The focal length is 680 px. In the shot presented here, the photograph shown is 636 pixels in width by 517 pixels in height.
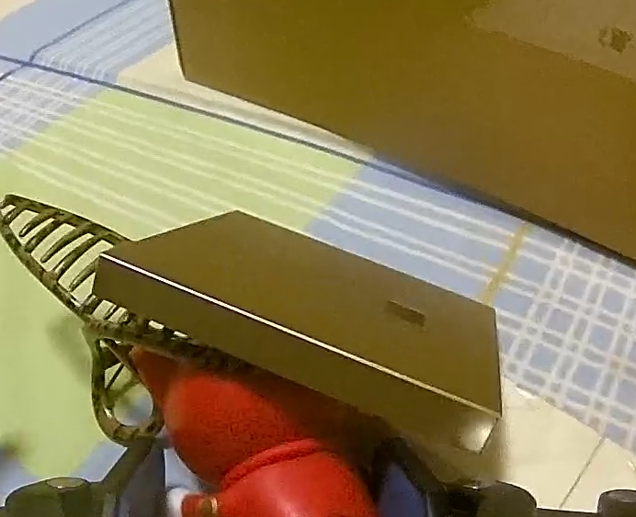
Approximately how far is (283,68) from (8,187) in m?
0.126

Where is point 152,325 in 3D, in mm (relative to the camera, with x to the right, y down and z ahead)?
(-34, 14, 140)

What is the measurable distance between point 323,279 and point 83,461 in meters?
0.088

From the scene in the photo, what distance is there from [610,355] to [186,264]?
0.454ft

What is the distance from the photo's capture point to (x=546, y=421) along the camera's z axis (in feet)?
0.550

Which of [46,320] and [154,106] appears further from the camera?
[154,106]

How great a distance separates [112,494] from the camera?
99mm

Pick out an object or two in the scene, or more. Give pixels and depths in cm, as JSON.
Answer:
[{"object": "red toy", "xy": [271, 481], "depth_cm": 11.8}]

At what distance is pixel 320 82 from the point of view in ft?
0.889

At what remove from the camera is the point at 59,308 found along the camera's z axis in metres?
0.217

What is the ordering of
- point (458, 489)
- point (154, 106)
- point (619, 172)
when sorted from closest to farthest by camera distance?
point (458, 489) → point (619, 172) → point (154, 106)

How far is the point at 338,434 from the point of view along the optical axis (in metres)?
0.127

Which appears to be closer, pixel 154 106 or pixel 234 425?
pixel 234 425

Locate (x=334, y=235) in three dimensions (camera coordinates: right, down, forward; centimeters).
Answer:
(0.6, -0.8, 24.2)

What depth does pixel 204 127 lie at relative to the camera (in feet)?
0.971

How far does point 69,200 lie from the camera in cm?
26.1

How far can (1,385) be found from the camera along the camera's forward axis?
0.193 m

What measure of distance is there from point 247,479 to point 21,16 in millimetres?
399
